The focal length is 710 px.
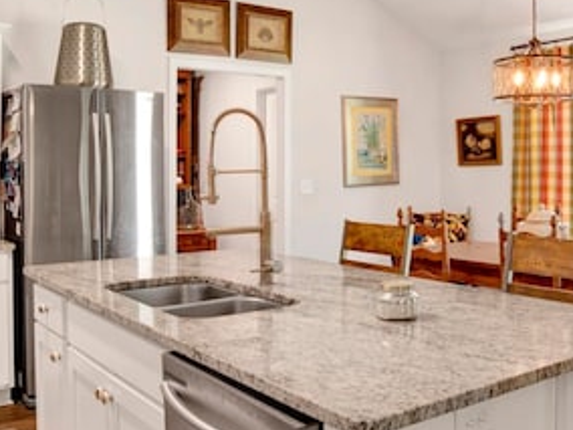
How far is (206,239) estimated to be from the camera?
646 centimetres

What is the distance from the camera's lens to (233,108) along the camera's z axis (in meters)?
7.59

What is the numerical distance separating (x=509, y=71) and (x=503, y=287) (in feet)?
6.00

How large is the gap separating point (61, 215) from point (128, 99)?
2.56 ft

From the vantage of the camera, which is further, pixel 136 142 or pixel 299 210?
pixel 299 210

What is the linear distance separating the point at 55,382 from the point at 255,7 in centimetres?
342

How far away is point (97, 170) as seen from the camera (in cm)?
418

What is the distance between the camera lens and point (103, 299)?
2.24 meters

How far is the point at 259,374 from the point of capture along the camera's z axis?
142 centimetres

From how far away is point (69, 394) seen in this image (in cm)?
257

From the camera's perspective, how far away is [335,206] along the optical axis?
5867 mm

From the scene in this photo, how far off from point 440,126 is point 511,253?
4.28 metres

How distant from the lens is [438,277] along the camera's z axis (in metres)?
3.96

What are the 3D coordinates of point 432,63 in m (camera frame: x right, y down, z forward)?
(1.37, -1.41, 6.42)

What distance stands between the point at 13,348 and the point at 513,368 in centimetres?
330

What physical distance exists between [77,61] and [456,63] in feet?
11.5

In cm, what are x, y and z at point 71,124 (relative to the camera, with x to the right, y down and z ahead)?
(-119, -52, 408)

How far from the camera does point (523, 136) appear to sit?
5643mm

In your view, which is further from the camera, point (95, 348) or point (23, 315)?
point (23, 315)

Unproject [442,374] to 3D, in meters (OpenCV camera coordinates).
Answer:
(0.31, 0.31, 1.40)

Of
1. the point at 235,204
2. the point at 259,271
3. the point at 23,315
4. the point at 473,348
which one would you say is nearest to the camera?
the point at 473,348

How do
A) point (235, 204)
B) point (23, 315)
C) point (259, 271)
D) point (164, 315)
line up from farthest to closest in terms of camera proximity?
point (235, 204) > point (23, 315) > point (259, 271) > point (164, 315)

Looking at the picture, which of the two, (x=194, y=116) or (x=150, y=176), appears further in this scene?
(x=194, y=116)
